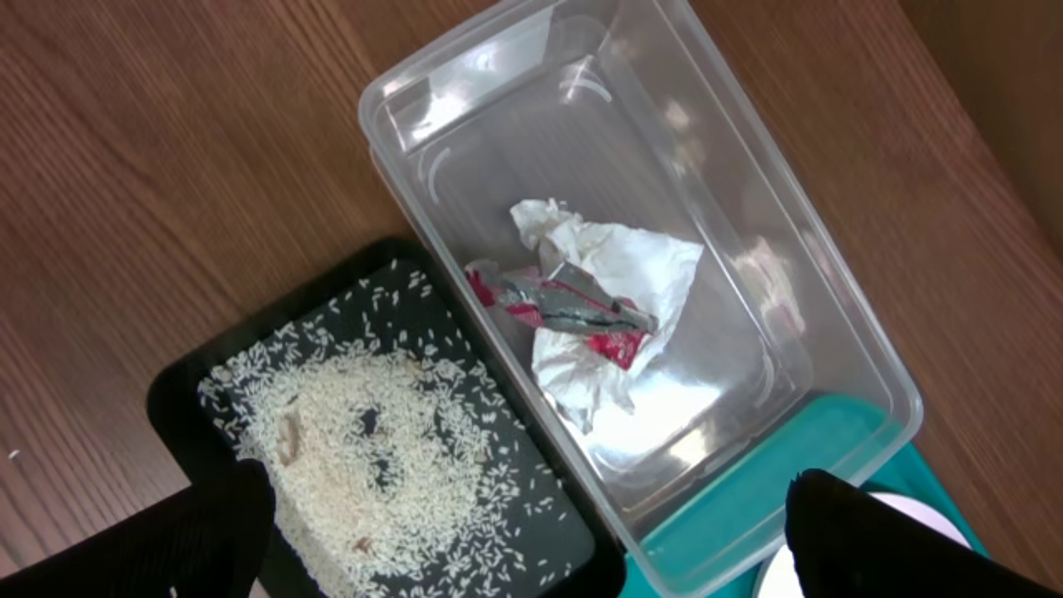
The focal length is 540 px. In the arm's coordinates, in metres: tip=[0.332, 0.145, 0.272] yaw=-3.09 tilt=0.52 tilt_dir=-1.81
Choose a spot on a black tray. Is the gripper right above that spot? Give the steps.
Black tray: at (183, 416)
Spot straight below the gripper: (466, 368)
Error right in the image ≈ -0.178 m
Error up in the image ≈ -0.030 m
Image right, in the arm's axes = (cos(yaw), sin(yaw)) = (cos(-3.09), sin(-3.09)) = (-0.999, -0.052)
Image up, in the arm's axes = (-sin(yaw), cos(yaw)) = (0.052, -0.999)
Move = error right × image right + error up × image up = -0.178 × (-0.999, -0.052) + (-0.030) × (0.052, -0.999) = (0.176, 0.039) m
Target = tip + move = (0.332, 0.145) + (0.176, 0.039) = (0.508, 0.184) m
Distance to move = √(0.176² + 0.039²) = 0.180 m
Lined up (within 0.02 m)? 0.180 ≥ 0.02, so no
